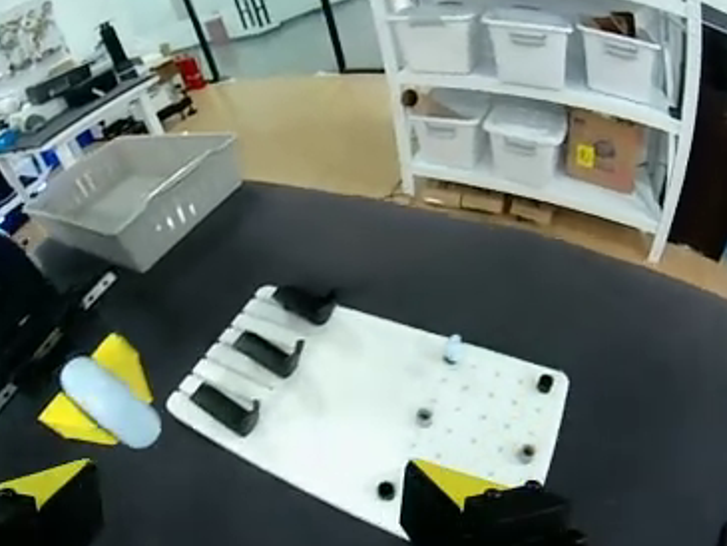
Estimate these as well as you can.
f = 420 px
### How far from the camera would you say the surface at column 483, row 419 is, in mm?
~284 mm.

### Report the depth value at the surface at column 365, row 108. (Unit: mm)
~2810 mm.

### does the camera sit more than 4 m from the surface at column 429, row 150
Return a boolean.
False

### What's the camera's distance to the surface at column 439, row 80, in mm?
~1460 mm.

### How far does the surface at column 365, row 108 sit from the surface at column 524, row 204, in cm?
~153.7 cm.

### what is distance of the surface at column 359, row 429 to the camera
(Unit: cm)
~28.9 cm.

